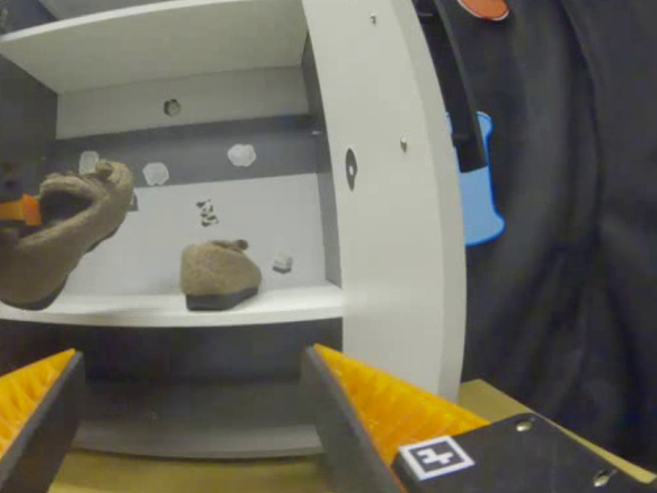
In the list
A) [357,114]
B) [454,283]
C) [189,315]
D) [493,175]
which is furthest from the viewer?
[493,175]

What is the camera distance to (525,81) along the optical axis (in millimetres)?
879

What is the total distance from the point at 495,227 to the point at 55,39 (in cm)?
95.3

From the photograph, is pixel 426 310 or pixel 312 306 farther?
pixel 312 306

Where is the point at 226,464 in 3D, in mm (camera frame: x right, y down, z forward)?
(-126, 397, 575)

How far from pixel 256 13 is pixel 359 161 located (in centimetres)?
35.4

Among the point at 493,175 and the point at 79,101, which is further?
the point at 493,175

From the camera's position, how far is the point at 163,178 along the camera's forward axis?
2.329ft

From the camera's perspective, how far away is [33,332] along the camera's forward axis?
0.55m

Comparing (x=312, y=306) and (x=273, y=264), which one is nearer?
(x=312, y=306)

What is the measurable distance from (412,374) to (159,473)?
0.50m

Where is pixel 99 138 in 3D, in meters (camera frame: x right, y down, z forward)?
(-0.429, -0.230, 0.684)

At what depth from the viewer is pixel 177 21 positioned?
19.53 inches

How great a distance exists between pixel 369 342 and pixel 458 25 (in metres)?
0.87

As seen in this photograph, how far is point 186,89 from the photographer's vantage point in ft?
2.32

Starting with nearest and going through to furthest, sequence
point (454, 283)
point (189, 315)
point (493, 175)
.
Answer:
point (454, 283)
point (189, 315)
point (493, 175)

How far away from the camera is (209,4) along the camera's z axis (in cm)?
46.6

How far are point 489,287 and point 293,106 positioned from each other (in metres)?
0.63

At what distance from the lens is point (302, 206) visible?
75.1 centimetres

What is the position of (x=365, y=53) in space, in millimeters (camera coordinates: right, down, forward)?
(36, -159, 286)

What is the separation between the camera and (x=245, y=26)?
54.8 cm

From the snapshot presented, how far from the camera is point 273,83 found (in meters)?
0.73

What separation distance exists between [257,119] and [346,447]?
71.6 cm
